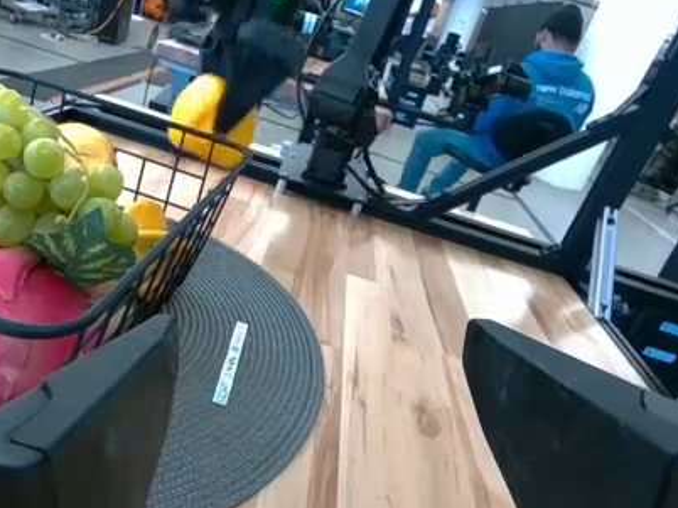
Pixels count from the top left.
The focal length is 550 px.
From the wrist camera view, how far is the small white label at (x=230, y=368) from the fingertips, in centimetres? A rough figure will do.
29 centimetres.
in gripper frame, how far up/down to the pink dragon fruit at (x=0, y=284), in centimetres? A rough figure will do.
4 centimetres down.
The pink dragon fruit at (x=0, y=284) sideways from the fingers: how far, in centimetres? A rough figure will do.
14 centimetres left.
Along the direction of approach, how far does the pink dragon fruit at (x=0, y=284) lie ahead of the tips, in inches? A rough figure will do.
5 inches.
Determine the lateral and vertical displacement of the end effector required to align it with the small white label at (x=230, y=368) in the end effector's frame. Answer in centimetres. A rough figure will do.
5 centimetres left / 16 centimetres down.
